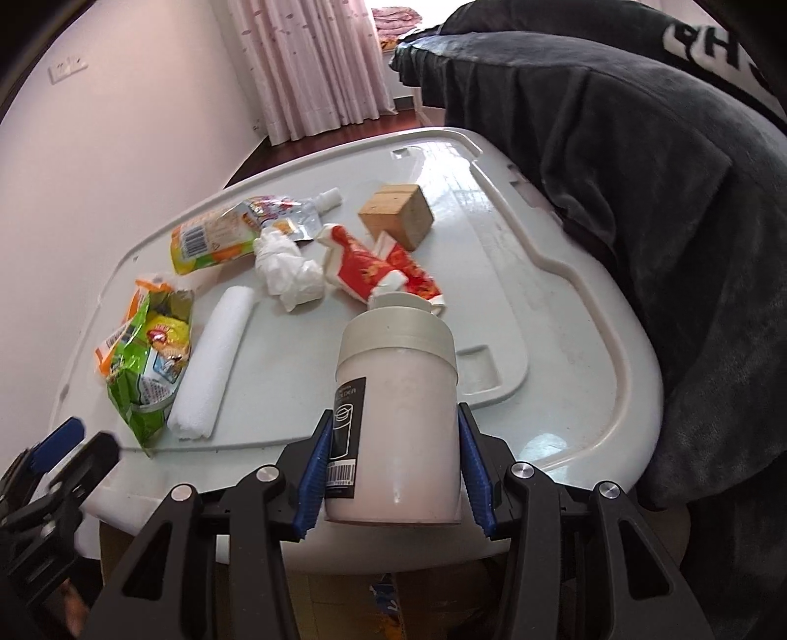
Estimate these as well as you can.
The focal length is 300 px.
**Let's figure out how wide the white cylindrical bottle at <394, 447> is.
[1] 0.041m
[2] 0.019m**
[1] 0.041m

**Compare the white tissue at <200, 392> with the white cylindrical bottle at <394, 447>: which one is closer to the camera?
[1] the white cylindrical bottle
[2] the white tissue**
[1] the white cylindrical bottle

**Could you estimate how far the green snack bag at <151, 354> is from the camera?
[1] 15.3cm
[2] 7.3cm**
[1] 15.3cm

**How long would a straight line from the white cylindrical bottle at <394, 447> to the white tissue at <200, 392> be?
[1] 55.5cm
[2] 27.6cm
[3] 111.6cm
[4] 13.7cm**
[4] 13.7cm

